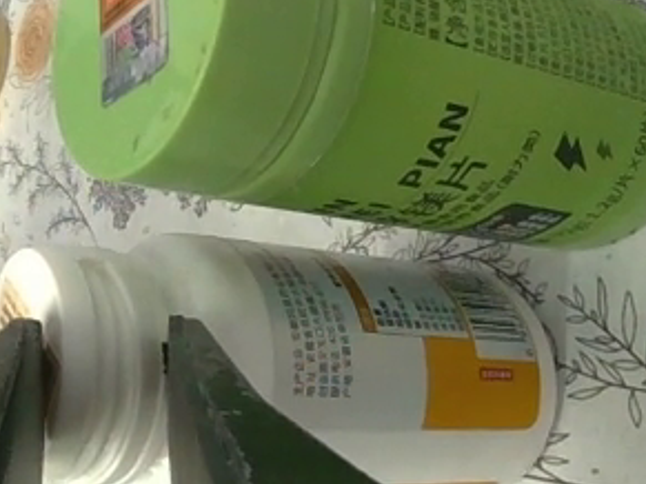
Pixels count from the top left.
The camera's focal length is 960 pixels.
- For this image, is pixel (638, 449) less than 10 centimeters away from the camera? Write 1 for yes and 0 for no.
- 0
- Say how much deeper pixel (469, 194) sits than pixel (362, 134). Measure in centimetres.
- 2.3 centimeters
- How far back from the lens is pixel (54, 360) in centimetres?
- 14.0 centimeters
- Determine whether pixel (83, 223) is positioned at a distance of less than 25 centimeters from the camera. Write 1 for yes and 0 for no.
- 0
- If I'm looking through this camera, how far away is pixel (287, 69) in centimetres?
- 12.7 centimeters
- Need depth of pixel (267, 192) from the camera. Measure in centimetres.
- 14.4 centimeters
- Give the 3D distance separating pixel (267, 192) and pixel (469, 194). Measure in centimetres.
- 3.6 centimeters
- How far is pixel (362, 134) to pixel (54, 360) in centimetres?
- 5.6 centimeters
